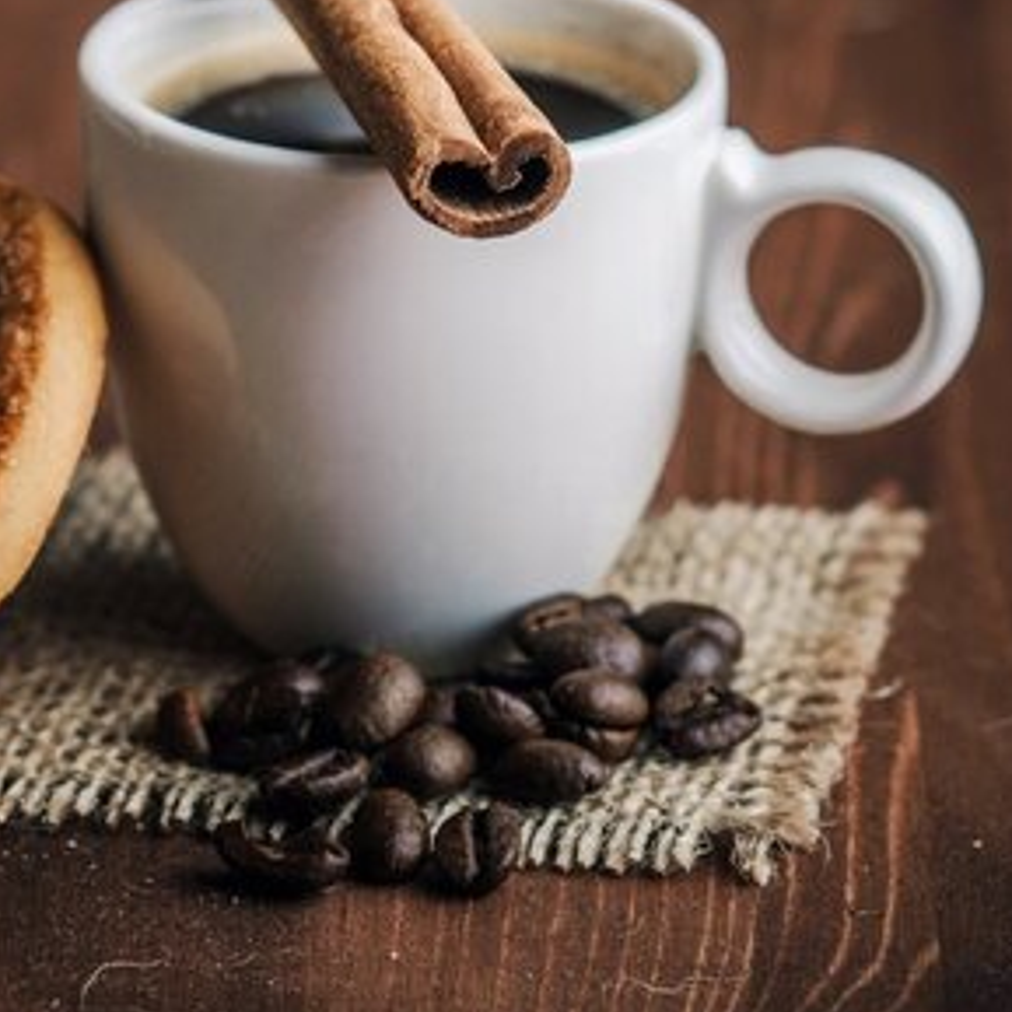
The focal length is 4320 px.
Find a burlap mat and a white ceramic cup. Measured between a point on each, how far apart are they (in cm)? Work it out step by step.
Burlap mat: at (155, 632), depth ≈ 44.4 cm
White ceramic cup: at (442, 344), depth ≈ 41.0 cm
Difference in the image plane ≈ 4.1 cm
Depth difference = 44.4 - 41.0 = 3.4 cm
Total distance = sqrt(difference in the image plane^2 + depth difference^2) = sqrt(4.1^2 + 3.4^2) = 5.3 cm
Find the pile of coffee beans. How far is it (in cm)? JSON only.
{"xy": [453, 737], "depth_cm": 40.9}
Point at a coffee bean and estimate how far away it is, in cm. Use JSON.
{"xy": [281, 859], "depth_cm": 39.3}
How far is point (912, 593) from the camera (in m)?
0.46
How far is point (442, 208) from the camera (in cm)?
39.1
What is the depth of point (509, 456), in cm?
41.9
